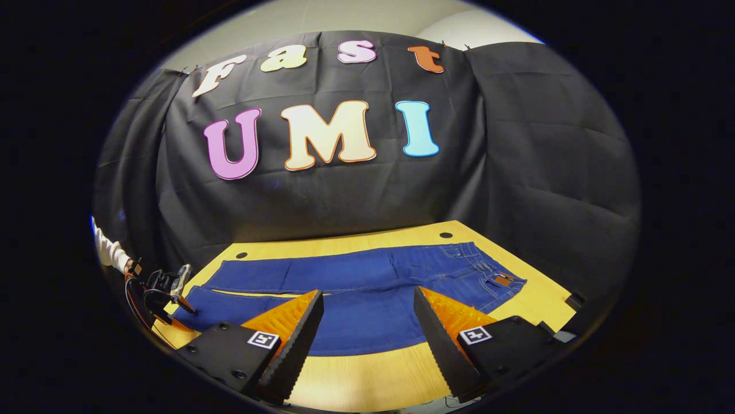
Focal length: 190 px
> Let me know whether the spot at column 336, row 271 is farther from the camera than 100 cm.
no
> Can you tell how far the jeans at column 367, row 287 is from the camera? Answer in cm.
approximately 46.1 cm
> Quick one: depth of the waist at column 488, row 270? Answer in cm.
approximately 43.7 cm
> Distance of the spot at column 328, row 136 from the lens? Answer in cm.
approximately 68.5 cm
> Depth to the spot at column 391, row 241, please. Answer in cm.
approximately 75.7 cm
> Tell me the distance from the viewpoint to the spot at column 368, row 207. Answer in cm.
approximately 81.8 cm
